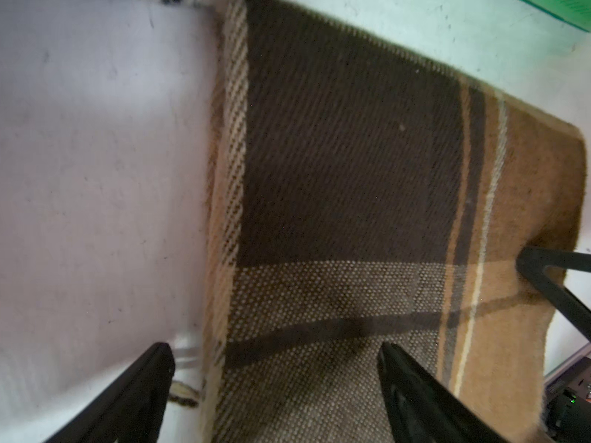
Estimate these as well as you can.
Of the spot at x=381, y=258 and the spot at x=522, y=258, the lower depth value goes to the spot at x=381, y=258.
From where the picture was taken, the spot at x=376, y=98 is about 9.3 centimetres away.
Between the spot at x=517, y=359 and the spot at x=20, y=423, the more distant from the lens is the spot at x=517, y=359.
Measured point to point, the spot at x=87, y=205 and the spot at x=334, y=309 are 9.6 centimetres apart.
